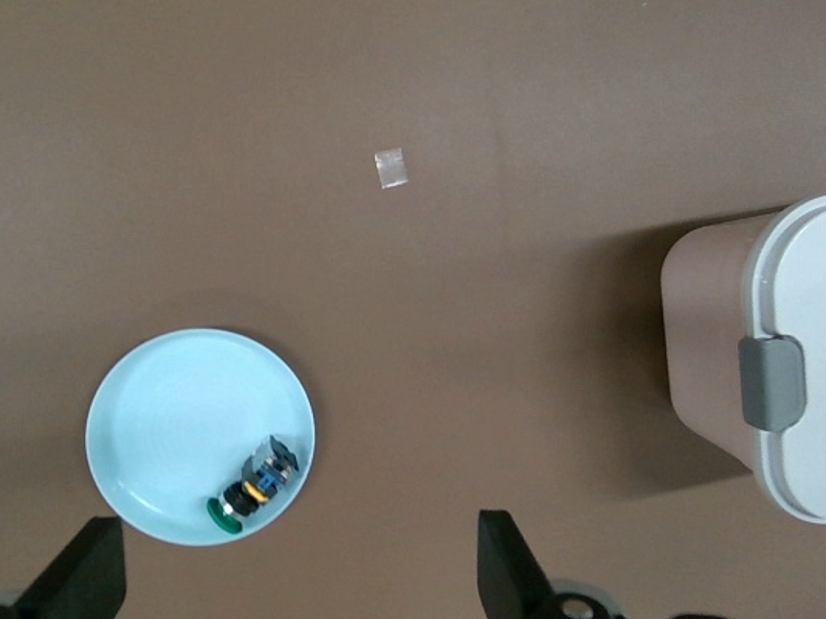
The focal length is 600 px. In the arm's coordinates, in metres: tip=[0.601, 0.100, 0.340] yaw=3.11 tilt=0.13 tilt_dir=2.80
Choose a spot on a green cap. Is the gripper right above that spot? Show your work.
Green cap: pixel (216, 509)
Spot straight below the gripper: (279, 320)
Gap right in the picture ~ -0.057 m
Gap up in the picture ~ -0.151 m
Picture right, in the arm's axes = (cos(yaw), sin(yaw)) = (cos(3.11), sin(3.11)) = (-1.000, 0.032)
Picture up, in the arm's axes = (-sin(yaw), cos(yaw)) = (-0.032, -1.000)
Move = gap right * picture right + gap up * picture up = -0.057 * (-1.000, 0.032) + (-0.151) * (-0.032, -1.000) = (0.062, 0.149) m
New position = tip + move = (0.601, 0.100) + (0.062, 0.149) = (0.663, 0.249) m
Distance to move = sqrt(0.062**2 + 0.149**2) = 0.161 m
Lined up (within 0.02 m)? 0.161 >= 0.02, so no
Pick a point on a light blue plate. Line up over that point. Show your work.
Light blue plate: pixel (191, 401)
Spot straight below the gripper: (279, 320)
Gap right in the picture ~ -0.076 m
Gap up in the picture ~ -0.065 m
Picture right, in the arm's axes = (cos(yaw), sin(yaw)) = (cos(3.11), sin(3.11)) = (-1.000, 0.032)
Picture up, in the arm's axes = (-sin(yaw), cos(yaw)) = (-0.032, -1.000)
Move = gap right * picture right + gap up * picture up = -0.076 * (-1.000, 0.032) + (-0.065) * (-0.032, -1.000) = (0.078, 0.063) m
New position = tip + move = (0.601, 0.100) + (0.078, 0.063) = (0.679, 0.163) m
Distance to move = sqrt(0.078**2 + 0.063**2) = 0.100 m
Lined up before moving (within 0.02 m)? 0.100 >= 0.02, so no
